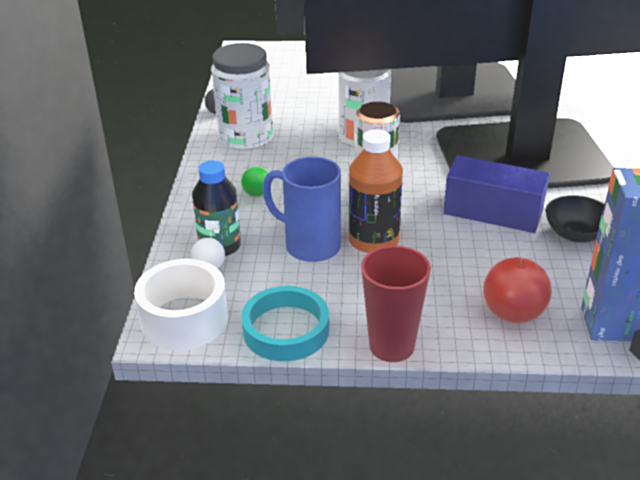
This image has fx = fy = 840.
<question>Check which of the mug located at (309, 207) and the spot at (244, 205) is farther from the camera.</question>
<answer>The spot at (244, 205).</answer>
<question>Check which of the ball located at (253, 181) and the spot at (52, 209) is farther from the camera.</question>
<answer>The spot at (52, 209).</answer>
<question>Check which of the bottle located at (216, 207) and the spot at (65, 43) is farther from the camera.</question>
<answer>The spot at (65, 43).</answer>
